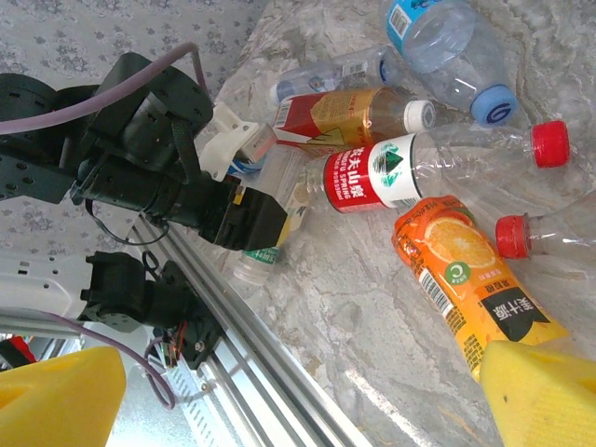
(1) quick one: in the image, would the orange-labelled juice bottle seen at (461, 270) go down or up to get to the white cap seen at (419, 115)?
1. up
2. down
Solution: 1
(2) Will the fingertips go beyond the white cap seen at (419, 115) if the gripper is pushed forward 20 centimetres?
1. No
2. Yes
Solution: 1
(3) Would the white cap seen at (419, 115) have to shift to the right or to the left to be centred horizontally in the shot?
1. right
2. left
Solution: 2
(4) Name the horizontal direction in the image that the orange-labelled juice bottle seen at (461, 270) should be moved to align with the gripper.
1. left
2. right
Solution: 1
